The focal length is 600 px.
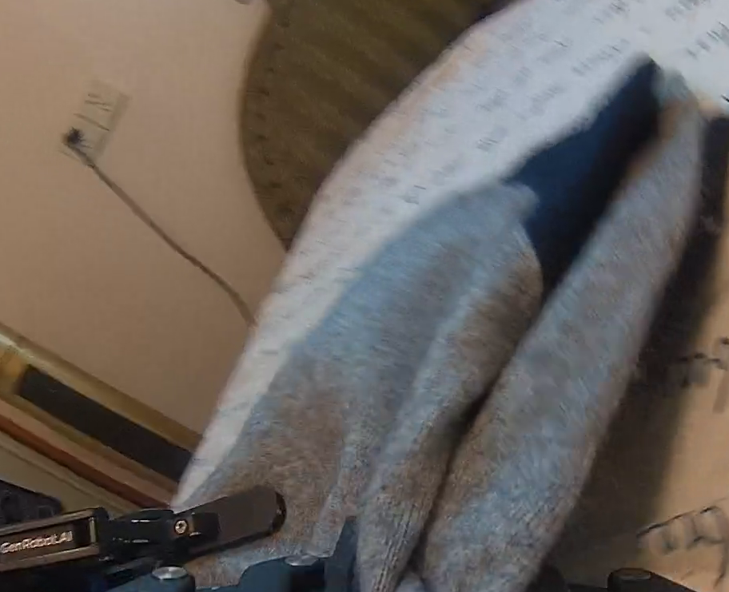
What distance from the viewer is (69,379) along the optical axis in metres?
1.05

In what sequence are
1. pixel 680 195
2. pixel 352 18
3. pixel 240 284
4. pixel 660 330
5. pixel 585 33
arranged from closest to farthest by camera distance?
pixel 680 195, pixel 660 330, pixel 585 33, pixel 352 18, pixel 240 284

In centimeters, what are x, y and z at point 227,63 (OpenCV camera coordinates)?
(-27.1, -46.5, 110.1)

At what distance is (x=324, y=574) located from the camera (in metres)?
0.09

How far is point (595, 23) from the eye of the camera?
0.42 m

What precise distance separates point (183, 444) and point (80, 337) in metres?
0.34

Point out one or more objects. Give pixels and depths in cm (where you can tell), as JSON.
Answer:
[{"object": "sock", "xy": [486, 354]}, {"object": "ribbed olive cushion", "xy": [373, 18], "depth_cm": 105.8}, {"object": "navy band", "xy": [598, 176]}]

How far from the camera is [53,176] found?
3.678 ft

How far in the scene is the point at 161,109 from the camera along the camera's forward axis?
3.649 ft

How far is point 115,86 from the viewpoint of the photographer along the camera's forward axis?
1.10 m

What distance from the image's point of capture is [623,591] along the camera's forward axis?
74mm

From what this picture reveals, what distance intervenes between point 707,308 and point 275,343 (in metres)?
0.58

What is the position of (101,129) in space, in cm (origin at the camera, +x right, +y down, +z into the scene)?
(-53.4, -35.4, 111.0)

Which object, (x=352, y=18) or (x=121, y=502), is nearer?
(x=352, y=18)

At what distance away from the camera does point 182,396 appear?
1.23 m

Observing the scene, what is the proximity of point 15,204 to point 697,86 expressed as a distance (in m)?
1.27

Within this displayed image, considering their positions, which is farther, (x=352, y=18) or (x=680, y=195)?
(x=352, y=18)

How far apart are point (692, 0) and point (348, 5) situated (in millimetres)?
861
